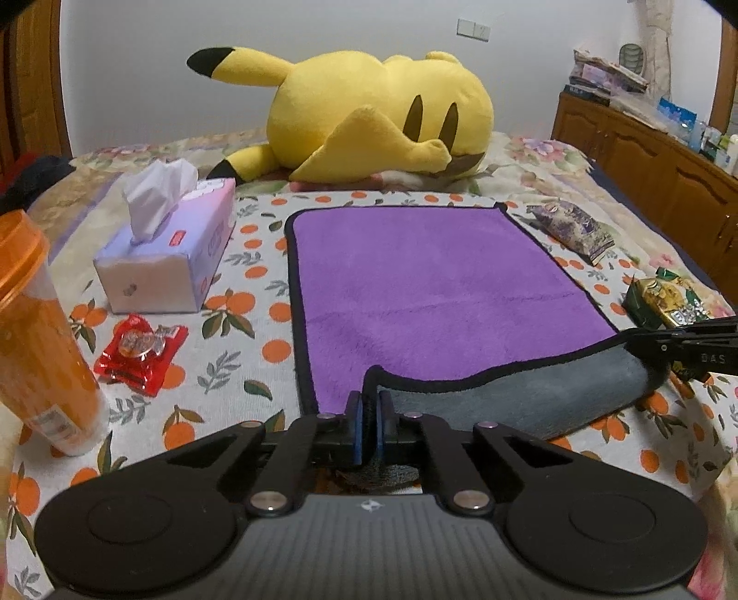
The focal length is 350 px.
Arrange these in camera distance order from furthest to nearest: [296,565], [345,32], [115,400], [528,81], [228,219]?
[528,81] > [345,32] > [228,219] > [115,400] > [296,565]

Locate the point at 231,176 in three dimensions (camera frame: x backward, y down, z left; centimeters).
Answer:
(-48.7, -23.2, 22.8)

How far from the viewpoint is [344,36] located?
1112mm

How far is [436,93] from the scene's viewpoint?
0.460 meters

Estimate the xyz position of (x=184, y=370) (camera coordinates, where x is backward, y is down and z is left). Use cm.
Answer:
(-20.9, 3.5, 12.9)

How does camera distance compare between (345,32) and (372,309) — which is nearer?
(372,309)

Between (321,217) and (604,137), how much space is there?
5.363ft

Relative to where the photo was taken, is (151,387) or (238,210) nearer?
(151,387)

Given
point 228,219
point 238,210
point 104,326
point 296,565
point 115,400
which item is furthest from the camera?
point 238,210

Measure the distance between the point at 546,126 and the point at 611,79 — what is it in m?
0.525

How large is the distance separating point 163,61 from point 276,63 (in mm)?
1211

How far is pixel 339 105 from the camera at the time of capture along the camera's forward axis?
42.4 cm

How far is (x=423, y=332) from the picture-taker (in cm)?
25.2

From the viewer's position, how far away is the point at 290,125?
0.442 metres

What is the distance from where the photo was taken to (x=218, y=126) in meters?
1.282

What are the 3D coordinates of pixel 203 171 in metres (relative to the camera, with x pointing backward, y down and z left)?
(-0.546, -0.280, 0.318)

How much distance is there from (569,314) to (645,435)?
137 mm

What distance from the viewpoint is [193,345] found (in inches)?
8.91

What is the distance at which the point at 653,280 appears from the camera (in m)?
0.289

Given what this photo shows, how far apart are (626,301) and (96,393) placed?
0.484 m

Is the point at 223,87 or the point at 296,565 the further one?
the point at 223,87

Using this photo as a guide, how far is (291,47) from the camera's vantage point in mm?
1104

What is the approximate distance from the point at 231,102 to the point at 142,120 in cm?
45.4
